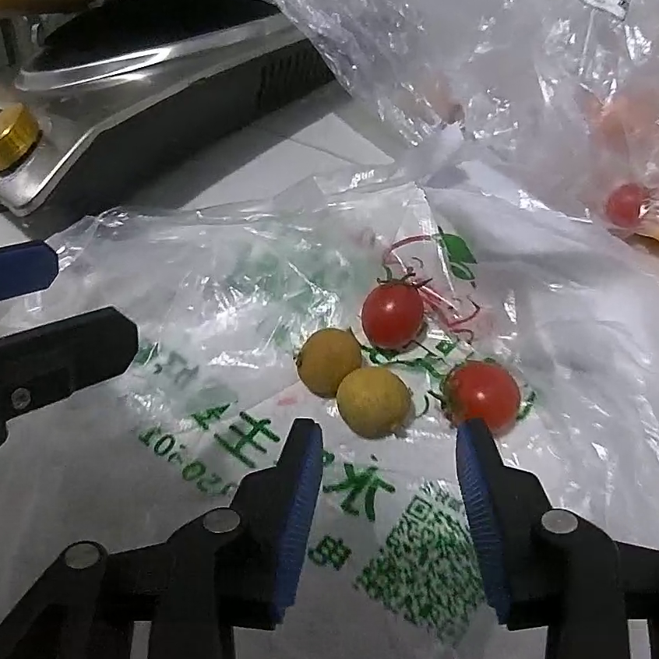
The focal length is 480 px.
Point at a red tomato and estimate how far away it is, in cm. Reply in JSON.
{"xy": [484, 391], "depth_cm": 17.0}
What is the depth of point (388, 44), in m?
0.292
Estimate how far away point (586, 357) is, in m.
0.184
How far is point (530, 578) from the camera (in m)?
0.067
